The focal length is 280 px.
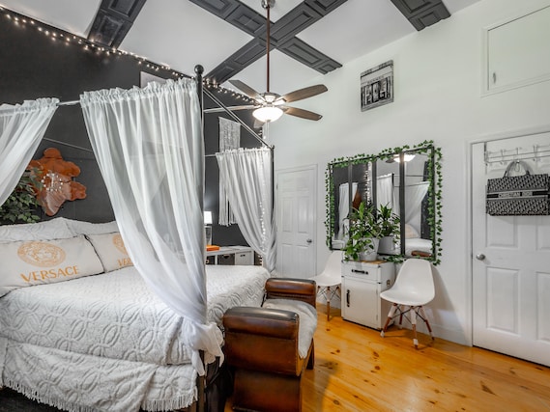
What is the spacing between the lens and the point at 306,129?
4.55 metres

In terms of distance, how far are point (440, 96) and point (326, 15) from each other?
5.10 ft

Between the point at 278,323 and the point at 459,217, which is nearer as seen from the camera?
the point at 278,323

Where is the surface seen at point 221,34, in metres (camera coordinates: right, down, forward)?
(-0.65, -2.09, 3.36)

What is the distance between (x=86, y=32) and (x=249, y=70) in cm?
207

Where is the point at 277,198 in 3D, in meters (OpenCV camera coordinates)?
(0.04, -0.14, 4.94)

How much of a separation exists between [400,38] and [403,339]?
3539mm

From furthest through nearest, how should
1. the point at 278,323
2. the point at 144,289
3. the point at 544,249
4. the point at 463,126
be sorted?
the point at 463,126 > the point at 544,249 > the point at 144,289 > the point at 278,323

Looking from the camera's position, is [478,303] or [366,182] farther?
[366,182]

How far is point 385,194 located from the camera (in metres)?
3.66

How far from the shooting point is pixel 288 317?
1710mm

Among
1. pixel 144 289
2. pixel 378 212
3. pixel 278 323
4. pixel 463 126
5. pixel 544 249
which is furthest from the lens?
pixel 378 212

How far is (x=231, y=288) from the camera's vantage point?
216cm

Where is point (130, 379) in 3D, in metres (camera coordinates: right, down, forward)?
(-0.82, 0.99, 1.55)

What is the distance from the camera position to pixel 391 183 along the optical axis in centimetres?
359

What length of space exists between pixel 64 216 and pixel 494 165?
4.49 meters

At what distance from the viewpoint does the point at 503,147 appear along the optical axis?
283cm

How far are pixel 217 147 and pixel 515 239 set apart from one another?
155 inches

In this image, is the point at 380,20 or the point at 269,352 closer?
the point at 269,352

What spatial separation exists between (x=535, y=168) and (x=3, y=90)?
505cm

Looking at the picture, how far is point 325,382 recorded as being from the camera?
2231mm

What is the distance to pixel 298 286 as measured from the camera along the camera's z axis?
260 cm

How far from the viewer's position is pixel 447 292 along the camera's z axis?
10.3 ft
